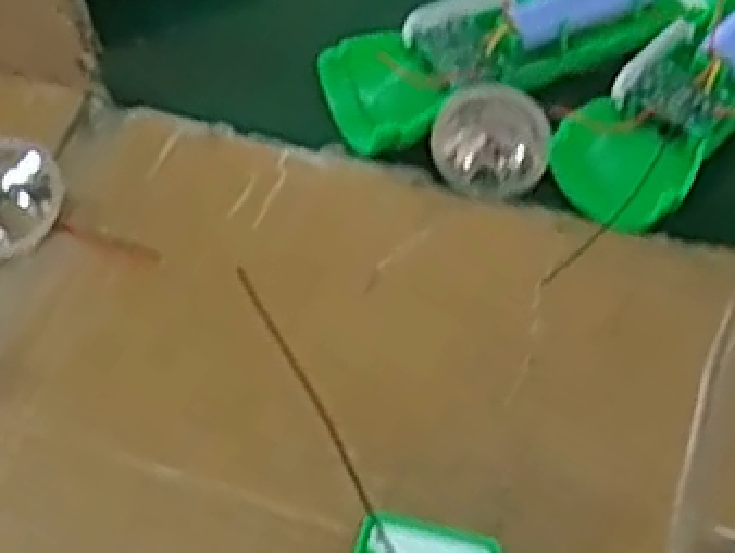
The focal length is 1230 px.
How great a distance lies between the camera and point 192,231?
1.443ft

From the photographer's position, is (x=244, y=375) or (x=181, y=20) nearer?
(x=244, y=375)

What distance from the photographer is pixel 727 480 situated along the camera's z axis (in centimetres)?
37.4

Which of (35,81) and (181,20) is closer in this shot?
(35,81)

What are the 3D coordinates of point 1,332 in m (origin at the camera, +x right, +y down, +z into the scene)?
(-0.125, 0.019, 0.420)

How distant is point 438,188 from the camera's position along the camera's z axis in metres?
0.443

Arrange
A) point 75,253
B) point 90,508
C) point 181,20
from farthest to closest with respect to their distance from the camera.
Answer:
point 181,20
point 75,253
point 90,508

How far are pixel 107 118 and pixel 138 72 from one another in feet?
0.278

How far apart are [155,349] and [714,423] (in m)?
0.185

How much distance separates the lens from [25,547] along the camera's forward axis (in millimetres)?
387

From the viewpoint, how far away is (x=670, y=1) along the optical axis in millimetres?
464

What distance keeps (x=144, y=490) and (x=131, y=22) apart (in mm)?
221

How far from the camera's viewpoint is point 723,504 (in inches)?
14.57

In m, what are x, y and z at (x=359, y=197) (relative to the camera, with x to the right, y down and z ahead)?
(-0.003, -0.029, 0.445)

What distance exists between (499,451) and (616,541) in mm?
48

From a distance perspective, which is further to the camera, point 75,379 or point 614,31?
point 614,31

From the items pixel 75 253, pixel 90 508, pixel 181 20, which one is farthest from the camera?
pixel 181 20

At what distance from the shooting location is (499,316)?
0.419m

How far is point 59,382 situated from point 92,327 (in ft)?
0.072

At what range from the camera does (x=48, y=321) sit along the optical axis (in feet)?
1.387

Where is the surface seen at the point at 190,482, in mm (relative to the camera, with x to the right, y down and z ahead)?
(-57, 67, 400)

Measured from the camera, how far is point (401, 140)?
0.445 metres

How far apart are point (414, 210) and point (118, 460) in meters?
0.134
